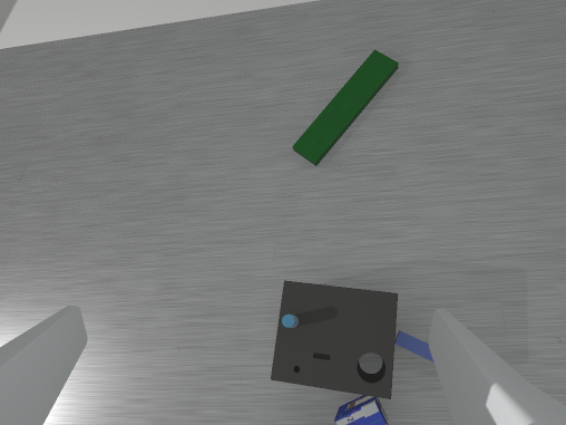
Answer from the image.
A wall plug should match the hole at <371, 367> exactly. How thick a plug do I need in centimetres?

~2.2cm

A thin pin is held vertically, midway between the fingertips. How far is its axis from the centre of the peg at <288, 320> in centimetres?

~3.1cm

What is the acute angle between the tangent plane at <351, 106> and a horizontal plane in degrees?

~1 degree

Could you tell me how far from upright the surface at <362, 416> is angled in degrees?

~90 degrees

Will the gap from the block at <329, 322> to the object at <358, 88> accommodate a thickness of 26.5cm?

no

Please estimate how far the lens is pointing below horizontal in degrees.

~69 degrees

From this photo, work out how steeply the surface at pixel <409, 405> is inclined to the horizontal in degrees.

~0 degrees

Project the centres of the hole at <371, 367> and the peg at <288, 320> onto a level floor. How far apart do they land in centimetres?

~7.2cm

